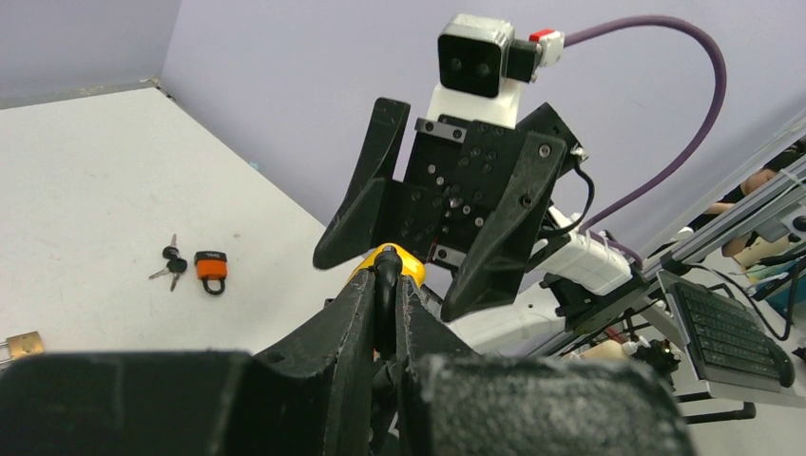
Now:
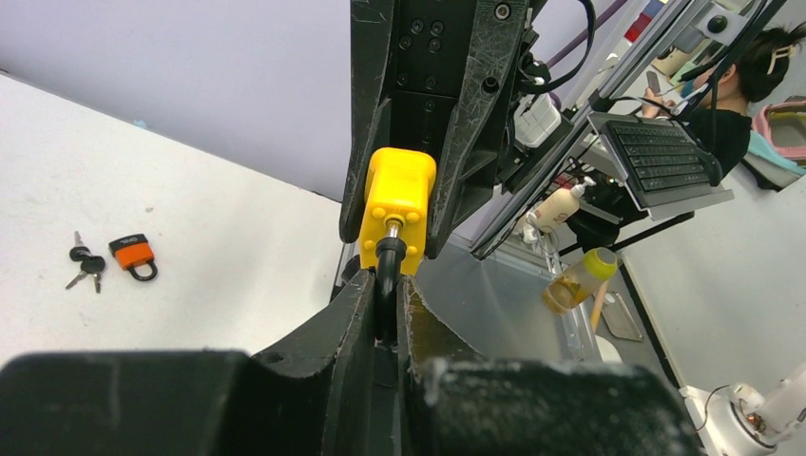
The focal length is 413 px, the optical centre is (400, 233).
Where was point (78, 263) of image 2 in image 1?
[166, 260]
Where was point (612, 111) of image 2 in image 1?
[685, 277]
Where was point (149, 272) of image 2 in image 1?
[218, 287]
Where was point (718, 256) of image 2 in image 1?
out of view
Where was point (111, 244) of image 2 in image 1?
[198, 253]
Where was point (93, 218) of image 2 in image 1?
[192, 227]
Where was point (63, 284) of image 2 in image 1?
[148, 273]
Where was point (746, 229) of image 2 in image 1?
out of view
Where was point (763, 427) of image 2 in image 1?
out of view
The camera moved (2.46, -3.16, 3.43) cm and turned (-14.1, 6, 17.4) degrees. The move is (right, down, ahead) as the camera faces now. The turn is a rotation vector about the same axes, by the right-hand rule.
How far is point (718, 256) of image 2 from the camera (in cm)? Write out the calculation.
Same point in image 1: out of view, so can't triangulate
Depth ≈ 215.3 cm
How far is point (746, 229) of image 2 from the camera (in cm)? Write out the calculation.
Same point in image 1: out of view, so can't triangulate
Depth ≈ 205.8 cm
